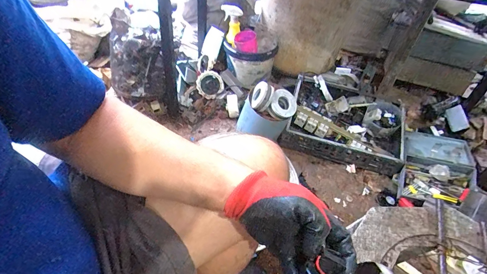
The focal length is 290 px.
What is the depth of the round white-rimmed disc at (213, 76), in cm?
113.9
